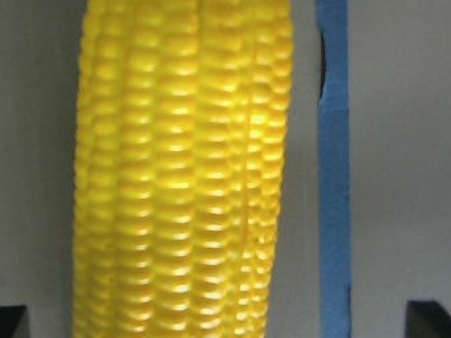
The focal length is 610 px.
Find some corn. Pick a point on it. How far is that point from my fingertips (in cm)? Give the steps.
Where the fingertips would meet: pixel (211, 317), depth: about 16.0 cm
Corn: pixel (189, 39), depth: about 12.7 cm
Ahead = object depth - fingertip depth = 12.7 - 16.0 = -3.3 cm
Right of the fingertips: about -0.7 cm
Down from the fingertips: about -7.0 cm
Total distance = sqrt(ahead^2 + right^2 + down^2) = sqrt((-3.3)^2 + (-0.7)^2 + (-7.0)^2) = 7.8 cm
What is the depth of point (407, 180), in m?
0.19
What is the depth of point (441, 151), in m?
0.19
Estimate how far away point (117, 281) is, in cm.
13.5
